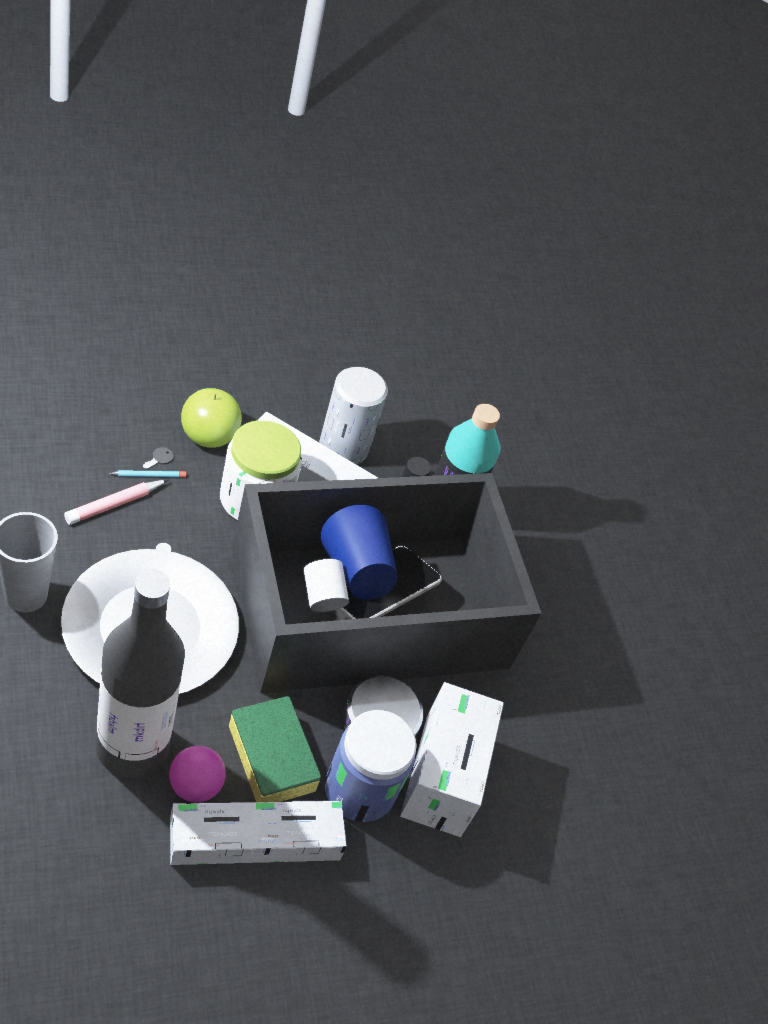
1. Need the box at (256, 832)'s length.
around 0.17 m
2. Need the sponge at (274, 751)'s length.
around 0.10 m
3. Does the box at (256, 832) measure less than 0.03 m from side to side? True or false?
False
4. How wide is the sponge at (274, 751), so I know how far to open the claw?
Just about 0.07 m.
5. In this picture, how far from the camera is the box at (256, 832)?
That's 1.24 m.
